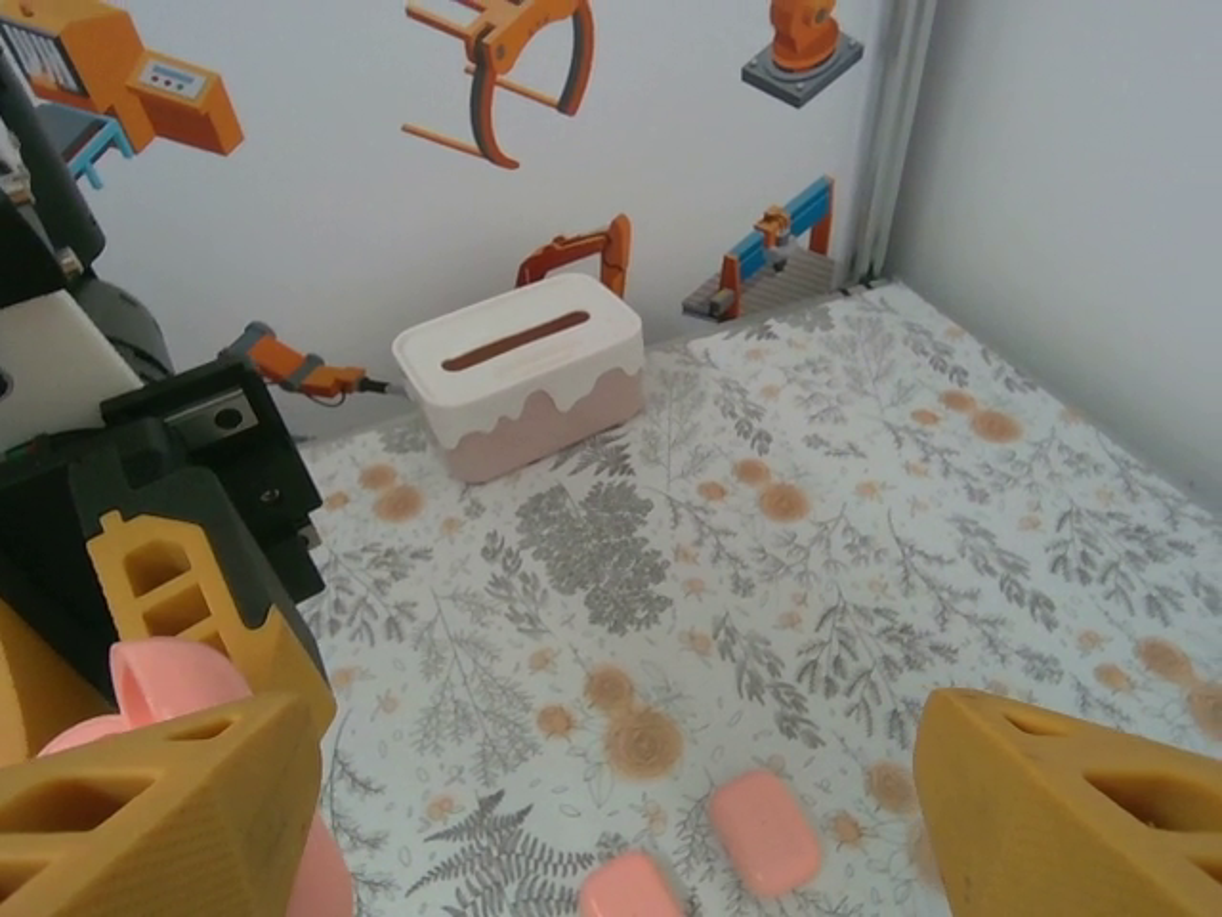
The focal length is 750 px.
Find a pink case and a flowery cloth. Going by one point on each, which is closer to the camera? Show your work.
Pink case: at (760, 826), depth ≈ 39.0 cm
Flowery cloth: at (846, 516), depth ≈ 56.7 cm
Comparison: 39.0 < 56.7
Answer: pink case
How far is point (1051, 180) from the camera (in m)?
0.644
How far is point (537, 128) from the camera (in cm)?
64.4
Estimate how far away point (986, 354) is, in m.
0.700
